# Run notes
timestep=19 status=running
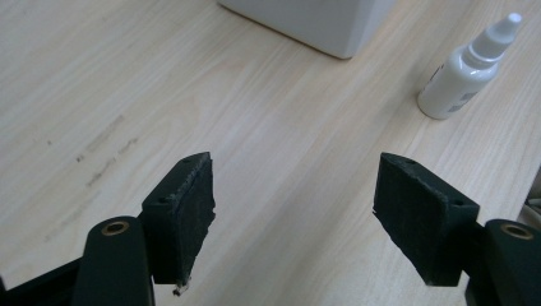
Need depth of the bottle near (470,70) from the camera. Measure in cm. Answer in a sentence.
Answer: The camera is 17.2cm from the bottle near (470,70).
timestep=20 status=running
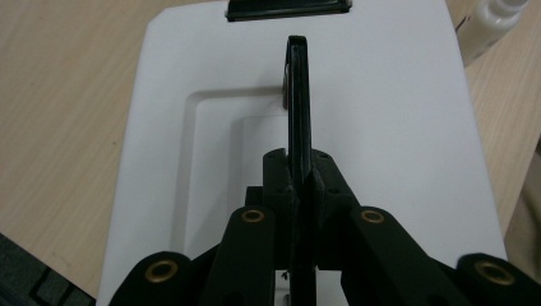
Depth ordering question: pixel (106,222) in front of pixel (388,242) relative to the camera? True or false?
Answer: False
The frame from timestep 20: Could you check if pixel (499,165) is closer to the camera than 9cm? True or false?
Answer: False
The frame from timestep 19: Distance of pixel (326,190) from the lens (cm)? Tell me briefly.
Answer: About 20.1cm from the camera.
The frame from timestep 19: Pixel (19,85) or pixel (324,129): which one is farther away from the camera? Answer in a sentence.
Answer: Pixel (19,85) is farther.
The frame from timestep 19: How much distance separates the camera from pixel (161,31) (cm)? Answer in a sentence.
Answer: Its depth is about 27.0cm.
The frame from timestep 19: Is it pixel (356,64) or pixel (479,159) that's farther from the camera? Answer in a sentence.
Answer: Pixel (356,64) lies farther out.
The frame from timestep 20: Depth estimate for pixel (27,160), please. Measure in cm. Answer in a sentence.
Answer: It's roughly 25.3cm from the lens.
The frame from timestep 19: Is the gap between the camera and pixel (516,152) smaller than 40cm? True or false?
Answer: True
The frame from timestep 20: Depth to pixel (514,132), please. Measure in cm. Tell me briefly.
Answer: Roughly 22.5cm from the viewpoint.
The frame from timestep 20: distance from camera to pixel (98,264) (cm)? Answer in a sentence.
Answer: I'd say 22.5cm.
